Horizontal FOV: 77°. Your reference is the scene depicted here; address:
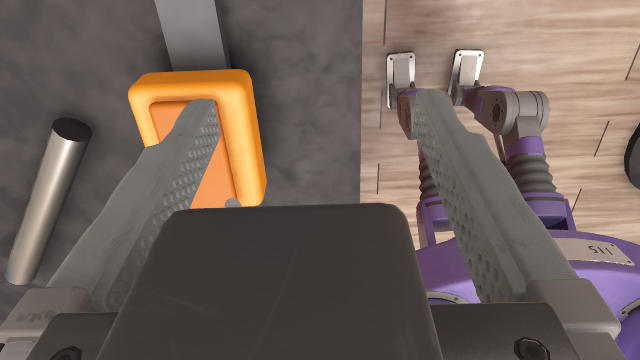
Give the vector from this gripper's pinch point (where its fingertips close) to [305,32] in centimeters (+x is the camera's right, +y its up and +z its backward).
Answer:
(-1.1, 10.6, -19.9)

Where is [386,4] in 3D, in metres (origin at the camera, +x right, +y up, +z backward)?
(0.188, 0.496, -1.135)

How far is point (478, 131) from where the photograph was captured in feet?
4.475

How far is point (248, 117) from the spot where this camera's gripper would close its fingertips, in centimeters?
18.9

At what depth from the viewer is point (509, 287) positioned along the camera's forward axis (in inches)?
3.13

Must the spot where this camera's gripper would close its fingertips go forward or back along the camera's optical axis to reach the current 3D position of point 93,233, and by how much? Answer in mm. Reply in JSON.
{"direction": "back", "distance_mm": 69}

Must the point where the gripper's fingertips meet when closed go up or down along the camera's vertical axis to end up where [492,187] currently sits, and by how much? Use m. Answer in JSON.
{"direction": "down", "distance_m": 0.030}

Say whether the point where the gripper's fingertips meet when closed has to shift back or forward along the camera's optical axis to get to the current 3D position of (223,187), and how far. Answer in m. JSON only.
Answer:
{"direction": "forward", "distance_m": 0.199}

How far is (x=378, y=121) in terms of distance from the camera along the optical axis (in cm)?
134.7

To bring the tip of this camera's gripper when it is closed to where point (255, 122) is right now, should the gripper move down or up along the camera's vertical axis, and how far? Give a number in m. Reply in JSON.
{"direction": "up", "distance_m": 0.025}

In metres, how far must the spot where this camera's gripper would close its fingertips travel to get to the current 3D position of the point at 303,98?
0.242

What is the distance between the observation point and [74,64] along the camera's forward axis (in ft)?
1.263

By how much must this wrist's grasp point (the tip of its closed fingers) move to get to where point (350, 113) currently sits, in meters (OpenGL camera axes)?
(0.033, 0.040, -0.245)

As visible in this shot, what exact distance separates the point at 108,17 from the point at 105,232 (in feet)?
1.103

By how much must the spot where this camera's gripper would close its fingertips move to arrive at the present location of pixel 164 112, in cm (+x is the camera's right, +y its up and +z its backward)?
(-12.3, 2.6, -15.6)

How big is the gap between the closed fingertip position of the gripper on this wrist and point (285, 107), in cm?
24.8

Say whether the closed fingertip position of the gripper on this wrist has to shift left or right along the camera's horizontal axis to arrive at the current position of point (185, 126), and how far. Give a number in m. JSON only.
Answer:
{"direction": "left", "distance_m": 0.046}

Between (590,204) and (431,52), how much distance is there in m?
0.909

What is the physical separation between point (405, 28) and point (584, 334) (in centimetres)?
121.5

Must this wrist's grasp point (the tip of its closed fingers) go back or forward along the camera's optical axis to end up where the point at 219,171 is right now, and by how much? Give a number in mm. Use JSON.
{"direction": "forward", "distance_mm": 189}
